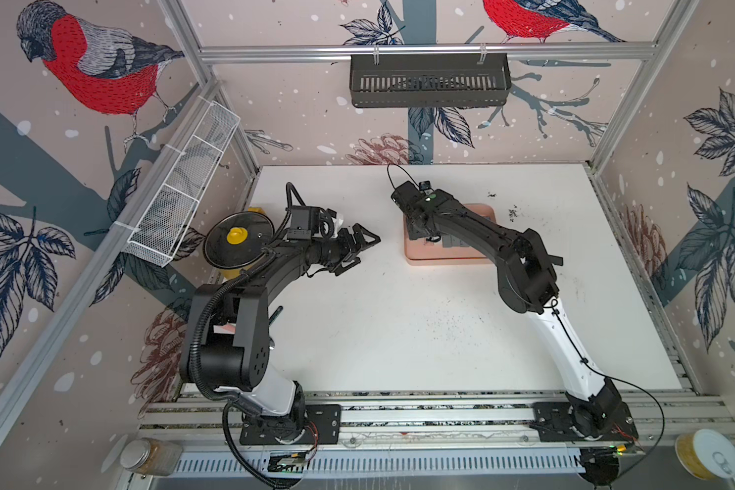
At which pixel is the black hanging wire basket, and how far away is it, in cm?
(390, 83), 107.6 cm
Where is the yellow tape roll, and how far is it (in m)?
(705, 454), 0.670 m
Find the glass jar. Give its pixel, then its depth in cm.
(155, 456), 65.4 cm
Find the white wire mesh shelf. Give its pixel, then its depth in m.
(160, 233), 0.801 m
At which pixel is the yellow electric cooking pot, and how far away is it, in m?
(234, 241), 0.884 m
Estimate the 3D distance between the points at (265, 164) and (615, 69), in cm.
113.0
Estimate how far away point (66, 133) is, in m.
0.611
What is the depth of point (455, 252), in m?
1.021
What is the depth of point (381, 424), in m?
0.756
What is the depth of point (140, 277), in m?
0.771
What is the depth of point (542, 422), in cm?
74.1
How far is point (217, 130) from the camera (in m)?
1.086
